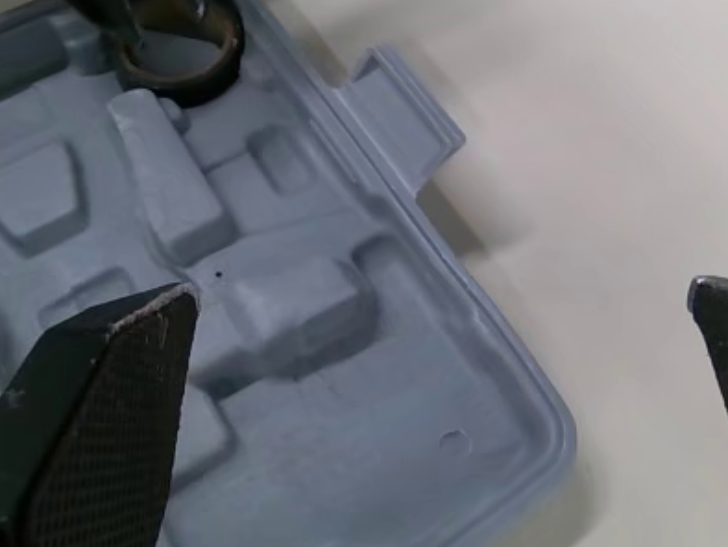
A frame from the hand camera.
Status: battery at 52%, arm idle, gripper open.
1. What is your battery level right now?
My battery is at 52%.
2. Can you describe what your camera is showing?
My gripper fingers are over a grey moulded plastic case with shaped recesses and a latch on its edge, with a dark ring-shaped object near the top.
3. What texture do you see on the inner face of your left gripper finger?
It has a fine, grid-like ribbed texture.
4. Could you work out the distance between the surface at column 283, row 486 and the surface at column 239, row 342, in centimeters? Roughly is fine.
Roughly 4 centimetres in a straight line.
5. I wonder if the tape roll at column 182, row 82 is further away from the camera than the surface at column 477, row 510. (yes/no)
Yes.
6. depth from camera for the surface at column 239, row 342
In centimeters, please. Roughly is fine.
About 18 centimetres from the camera.
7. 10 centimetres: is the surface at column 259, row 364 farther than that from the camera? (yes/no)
Yes.
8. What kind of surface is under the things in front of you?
A plain, off-white surface
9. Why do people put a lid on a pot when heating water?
A lid keeps the heat and steam in, so the water boils sooner.
